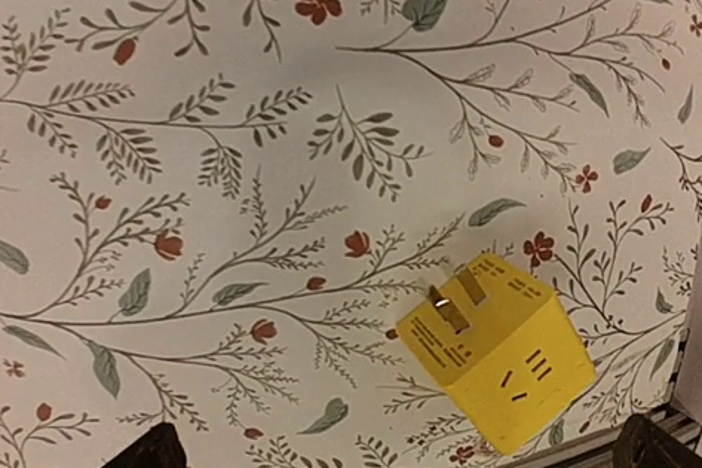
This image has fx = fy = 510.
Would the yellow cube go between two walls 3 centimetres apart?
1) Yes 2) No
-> 2
